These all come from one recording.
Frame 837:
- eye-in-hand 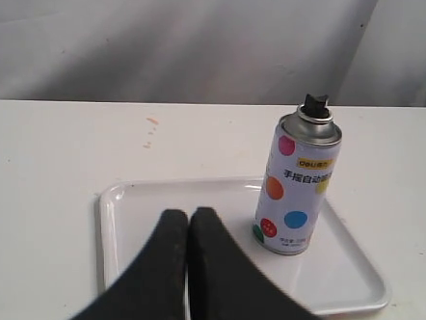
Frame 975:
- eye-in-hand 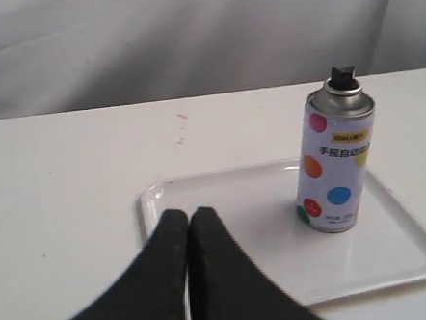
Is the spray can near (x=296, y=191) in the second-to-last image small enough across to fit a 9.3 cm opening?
Yes
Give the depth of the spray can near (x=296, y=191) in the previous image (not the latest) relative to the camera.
About 44.6 cm
